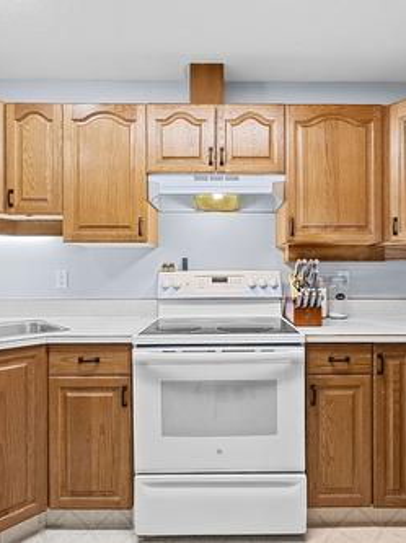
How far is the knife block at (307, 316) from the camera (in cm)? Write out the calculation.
Edge pixels: (291, 317), (323, 316)
Physical size ≈ 16.8 cm
Size in the image = √((323 − 291)² + (317 − 316)²) = 32 px
Focal length ≈ 440 px
Distance = focal length × physical size ÷ size in the image = 440 × 16.8 ÷ 32 = 231.0 cm
